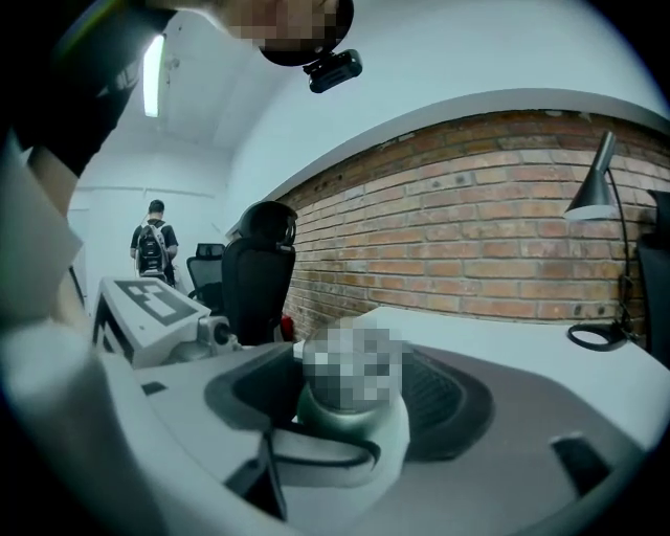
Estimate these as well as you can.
[INFO] range to the surface at (237, 282): 44.2 cm
[INFO] the surface at (351, 276) depth: 72.6 cm
[INFO] closest between the surface at (479, 220) and the surface at (337, 251): the surface at (479, 220)
[INFO] depth reading for the surface at (270, 221): 57.3 cm
